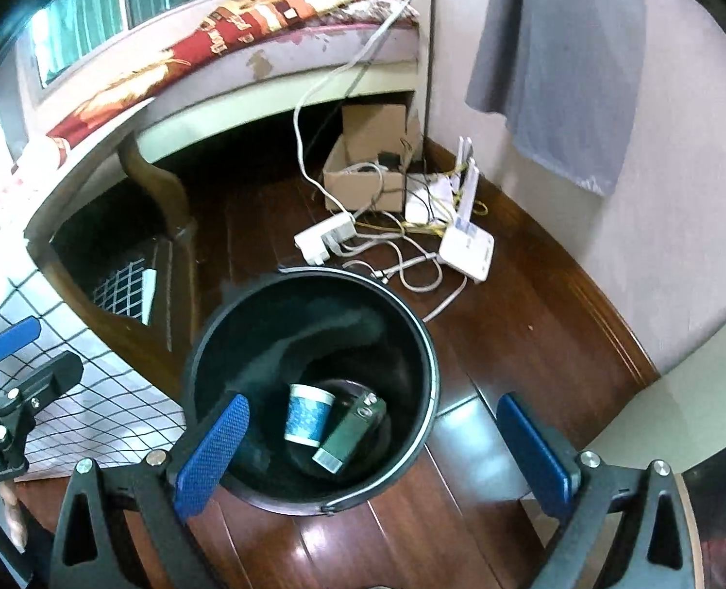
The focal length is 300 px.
dark wood floor visible: true
